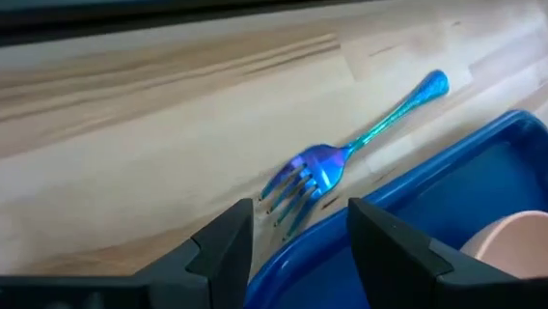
> Depth to the spot at (451, 65), please.
25.0 cm
> Which is closer to where the photo was taken from, the spot at (452, 98) or the tines at (295, 187)?
the tines at (295, 187)
> Find the difference in distance from the camera, the spot at (449, 58) versus the spot at (340, 251).
9.8 cm
> How far into the scene is the spot at (29, 186), counting from the camera?
10.0 cm
> Camera-to-spot at (130, 218) range?
11.3 cm
> Estimate, in the real 3D scene, the distance from the spot at (107, 137) to the tines at (295, 187).
8.2 cm
> Give me the range from the camera to the spot at (107, 137).
11.5 cm
